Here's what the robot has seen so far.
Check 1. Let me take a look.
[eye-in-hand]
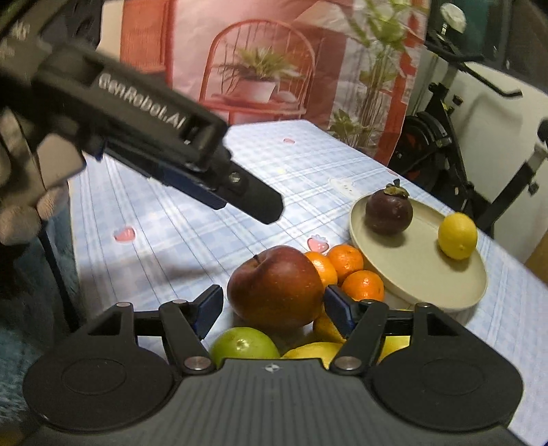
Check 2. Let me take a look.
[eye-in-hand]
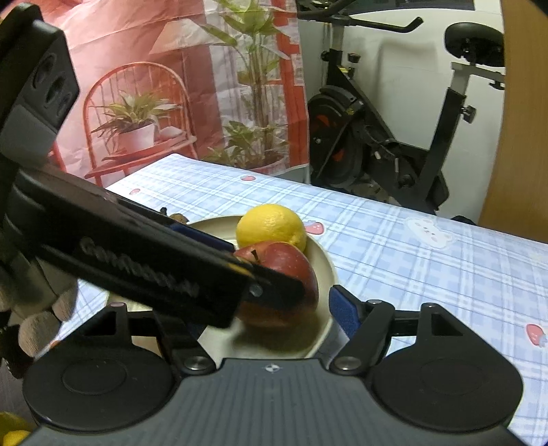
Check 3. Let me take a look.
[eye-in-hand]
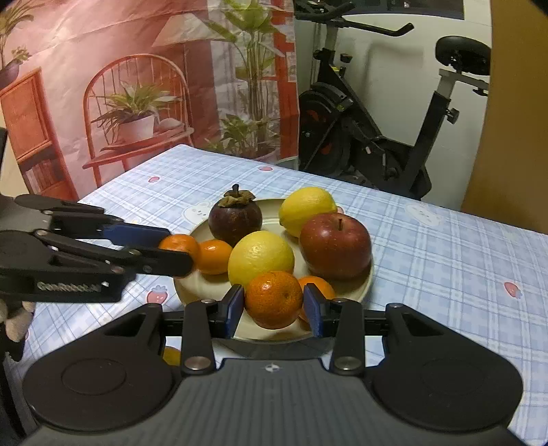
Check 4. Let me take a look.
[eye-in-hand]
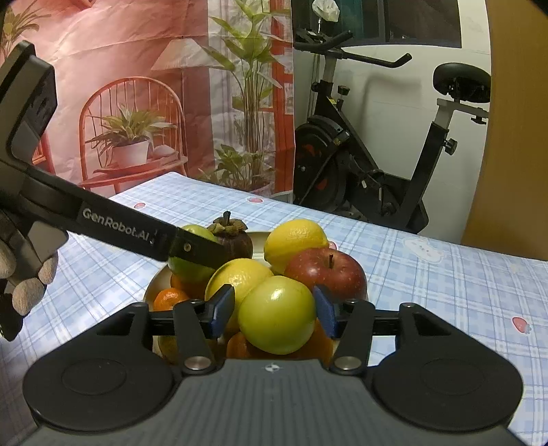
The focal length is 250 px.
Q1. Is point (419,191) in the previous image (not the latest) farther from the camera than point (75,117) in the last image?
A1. Yep.

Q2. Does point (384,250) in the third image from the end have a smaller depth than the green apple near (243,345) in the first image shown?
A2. Nope.

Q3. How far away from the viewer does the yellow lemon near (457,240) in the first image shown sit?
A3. Around 24.7 cm.

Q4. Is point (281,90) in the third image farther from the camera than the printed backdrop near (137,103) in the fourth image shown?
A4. Yep.

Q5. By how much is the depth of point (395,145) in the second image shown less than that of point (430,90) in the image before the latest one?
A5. 15.6 cm.

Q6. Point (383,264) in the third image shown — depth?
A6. Around 25.5 cm.

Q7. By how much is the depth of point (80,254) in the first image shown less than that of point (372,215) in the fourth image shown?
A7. 80.5 cm.

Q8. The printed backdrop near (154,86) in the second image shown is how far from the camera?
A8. Around 74.0 cm.

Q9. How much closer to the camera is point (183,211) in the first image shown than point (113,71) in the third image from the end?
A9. 35.4 cm.

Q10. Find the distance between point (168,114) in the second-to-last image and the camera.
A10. Around 84.3 cm.

